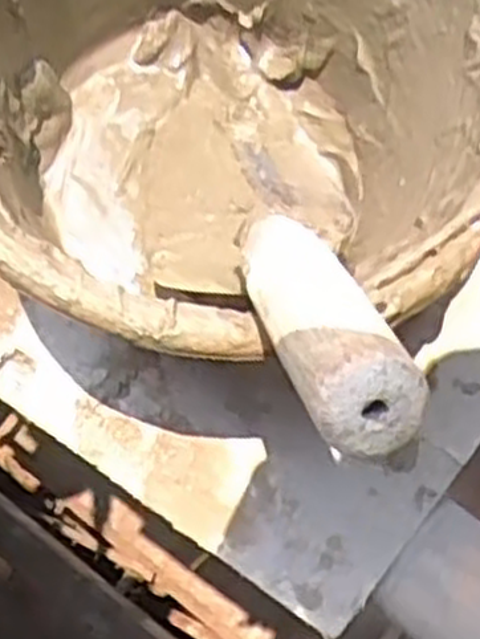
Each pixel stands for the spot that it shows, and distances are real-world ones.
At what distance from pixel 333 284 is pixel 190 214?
161 mm

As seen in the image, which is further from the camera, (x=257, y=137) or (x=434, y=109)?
(x=257, y=137)

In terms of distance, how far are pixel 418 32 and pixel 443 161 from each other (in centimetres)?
6.6

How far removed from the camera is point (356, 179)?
0.531 meters

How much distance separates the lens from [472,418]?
0.513m

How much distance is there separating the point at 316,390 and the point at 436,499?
0.830 feet

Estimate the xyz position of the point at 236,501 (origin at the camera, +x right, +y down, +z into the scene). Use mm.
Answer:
(-2, 93, 516)

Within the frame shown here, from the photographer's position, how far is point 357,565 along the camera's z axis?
1.663ft

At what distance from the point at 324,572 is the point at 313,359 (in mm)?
253

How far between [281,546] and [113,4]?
28.2 centimetres

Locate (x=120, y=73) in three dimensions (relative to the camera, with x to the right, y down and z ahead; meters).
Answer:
(-0.061, -0.125, 0.536)

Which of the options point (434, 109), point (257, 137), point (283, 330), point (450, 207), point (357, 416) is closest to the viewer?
point (357, 416)

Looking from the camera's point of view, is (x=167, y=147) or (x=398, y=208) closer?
(x=398, y=208)

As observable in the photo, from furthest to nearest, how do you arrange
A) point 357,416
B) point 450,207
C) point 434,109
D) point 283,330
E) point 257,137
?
point 257,137 → point 434,109 → point 450,207 → point 283,330 → point 357,416

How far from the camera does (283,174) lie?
47.7 cm

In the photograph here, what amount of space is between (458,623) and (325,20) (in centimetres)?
30.8

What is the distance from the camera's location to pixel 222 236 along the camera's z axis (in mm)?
460

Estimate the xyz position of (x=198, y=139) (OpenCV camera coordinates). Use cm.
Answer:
(-2.0, -8.8, 51.7)

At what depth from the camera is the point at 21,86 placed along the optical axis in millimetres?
489

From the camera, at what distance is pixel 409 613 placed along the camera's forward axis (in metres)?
0.509

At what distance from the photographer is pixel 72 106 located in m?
0.527

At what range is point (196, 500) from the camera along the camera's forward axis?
51.6 centimetres
